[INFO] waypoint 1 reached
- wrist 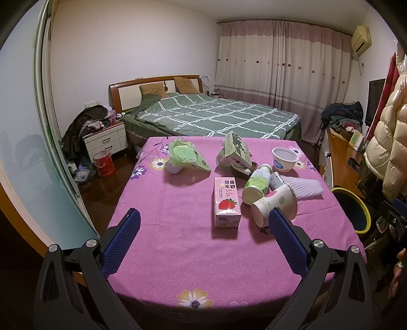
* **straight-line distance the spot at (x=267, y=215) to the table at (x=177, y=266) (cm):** 19
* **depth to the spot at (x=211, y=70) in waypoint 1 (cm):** 316
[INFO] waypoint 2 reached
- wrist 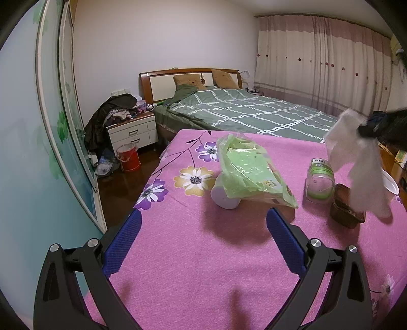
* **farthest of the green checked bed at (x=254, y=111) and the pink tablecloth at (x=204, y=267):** green checked bed
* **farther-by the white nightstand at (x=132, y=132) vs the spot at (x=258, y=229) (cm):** 147
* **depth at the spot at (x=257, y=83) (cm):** 302
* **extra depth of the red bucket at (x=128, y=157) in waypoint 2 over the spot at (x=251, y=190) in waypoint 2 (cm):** 137
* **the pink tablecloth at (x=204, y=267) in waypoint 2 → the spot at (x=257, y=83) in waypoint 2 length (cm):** 373
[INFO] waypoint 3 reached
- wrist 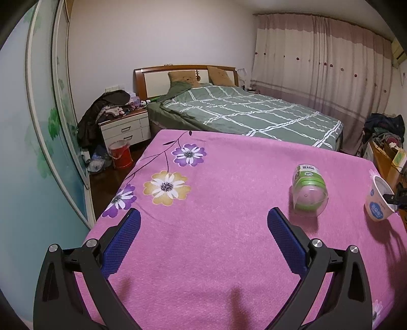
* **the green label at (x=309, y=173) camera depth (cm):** 19
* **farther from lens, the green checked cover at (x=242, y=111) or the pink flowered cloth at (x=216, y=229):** green checked cover
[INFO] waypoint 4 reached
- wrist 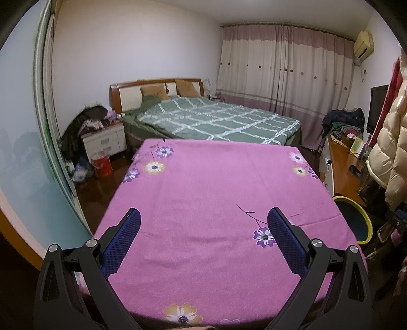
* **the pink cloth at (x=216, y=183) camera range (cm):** 42
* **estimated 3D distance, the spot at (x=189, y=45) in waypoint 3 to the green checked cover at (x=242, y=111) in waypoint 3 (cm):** 163
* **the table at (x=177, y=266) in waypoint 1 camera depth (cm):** 23
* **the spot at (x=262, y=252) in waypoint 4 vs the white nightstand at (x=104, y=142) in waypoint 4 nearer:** spot at (x=262, y=252) in waypoint 4
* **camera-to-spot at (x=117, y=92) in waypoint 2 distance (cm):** 163
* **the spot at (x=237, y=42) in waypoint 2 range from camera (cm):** 230
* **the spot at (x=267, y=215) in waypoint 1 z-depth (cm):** 26
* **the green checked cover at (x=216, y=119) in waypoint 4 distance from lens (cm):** 169
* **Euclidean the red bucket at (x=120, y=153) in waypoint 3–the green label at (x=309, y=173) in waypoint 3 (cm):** 164
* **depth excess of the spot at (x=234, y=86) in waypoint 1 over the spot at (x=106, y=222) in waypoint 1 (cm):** 205
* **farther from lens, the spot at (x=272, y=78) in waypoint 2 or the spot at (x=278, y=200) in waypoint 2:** spot at (x=272, y=78) in waypoint 2
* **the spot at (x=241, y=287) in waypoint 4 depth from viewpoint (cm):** 19
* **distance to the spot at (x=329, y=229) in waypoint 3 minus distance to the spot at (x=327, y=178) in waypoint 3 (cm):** -9
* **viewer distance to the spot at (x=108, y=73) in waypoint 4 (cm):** 165
